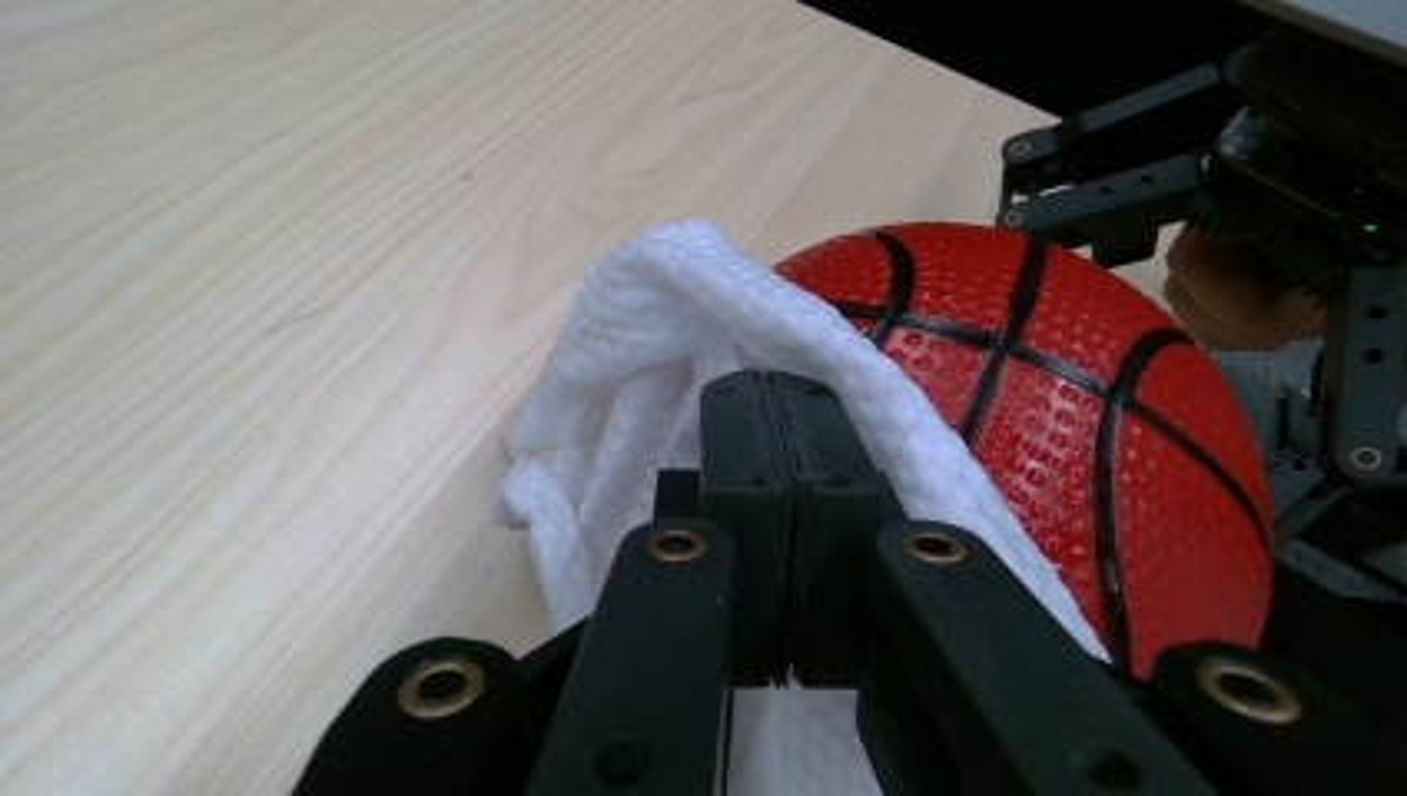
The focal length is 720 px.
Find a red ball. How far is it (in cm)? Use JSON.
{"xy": [1083, 393], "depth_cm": 11.1}
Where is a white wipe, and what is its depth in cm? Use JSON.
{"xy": [685, 313], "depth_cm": 12.7}
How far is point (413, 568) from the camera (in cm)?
19.5
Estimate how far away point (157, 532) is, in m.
0.188
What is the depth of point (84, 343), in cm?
21.5
